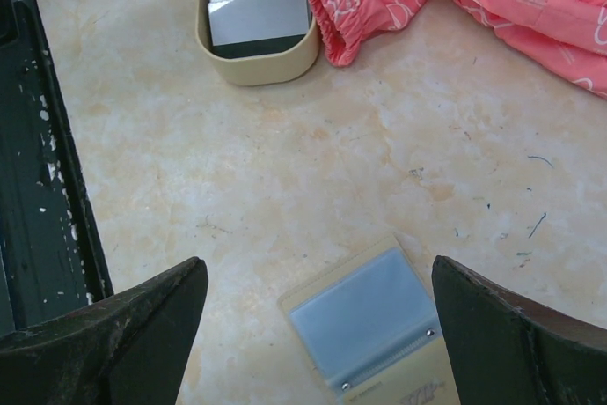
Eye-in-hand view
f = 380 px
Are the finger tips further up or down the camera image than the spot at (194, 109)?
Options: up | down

down

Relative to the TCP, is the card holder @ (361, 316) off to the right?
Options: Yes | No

Yes

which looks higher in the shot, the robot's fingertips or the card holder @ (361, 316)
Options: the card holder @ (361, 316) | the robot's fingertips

the robot's fingertips

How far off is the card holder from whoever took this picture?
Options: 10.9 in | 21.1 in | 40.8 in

10.9 in

